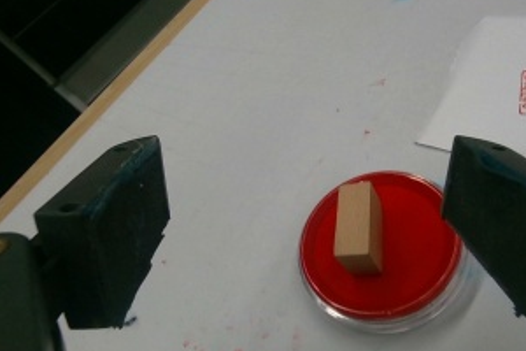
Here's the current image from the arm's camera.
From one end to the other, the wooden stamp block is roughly 4.0 cm.
